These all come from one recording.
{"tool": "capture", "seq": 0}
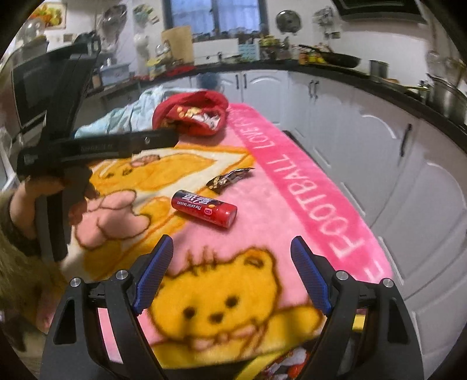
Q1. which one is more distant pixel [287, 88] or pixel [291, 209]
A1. pixel [287, 88]

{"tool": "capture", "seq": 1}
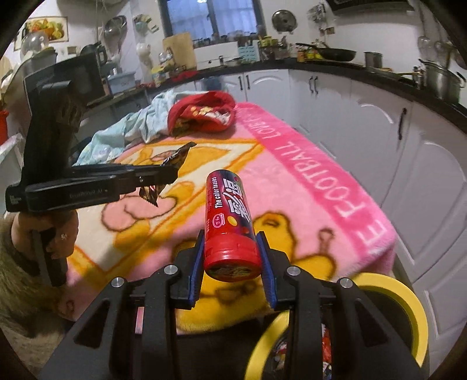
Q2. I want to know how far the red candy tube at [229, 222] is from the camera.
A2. about 0.105 m

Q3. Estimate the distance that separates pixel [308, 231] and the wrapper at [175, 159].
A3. about 0.180 m

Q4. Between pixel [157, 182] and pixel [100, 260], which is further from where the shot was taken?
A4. pixel [100, 260]

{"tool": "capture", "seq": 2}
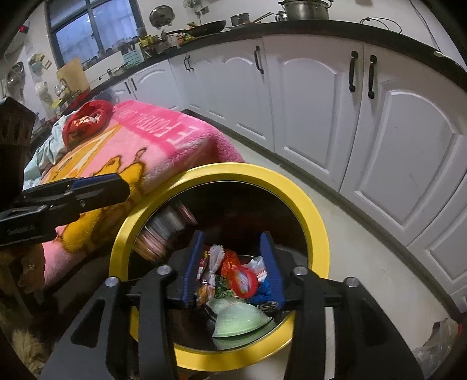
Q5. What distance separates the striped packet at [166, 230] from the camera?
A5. about 0.286 m

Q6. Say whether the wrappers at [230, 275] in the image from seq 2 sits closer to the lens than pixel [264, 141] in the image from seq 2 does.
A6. yes

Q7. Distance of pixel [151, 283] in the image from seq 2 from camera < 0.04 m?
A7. no

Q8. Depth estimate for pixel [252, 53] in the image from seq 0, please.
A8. about 1.486 m

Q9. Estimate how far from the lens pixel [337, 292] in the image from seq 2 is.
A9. about 0.060 m

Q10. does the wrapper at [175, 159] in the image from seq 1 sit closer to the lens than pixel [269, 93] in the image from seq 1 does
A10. yes

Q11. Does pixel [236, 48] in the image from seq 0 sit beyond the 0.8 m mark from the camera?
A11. yes

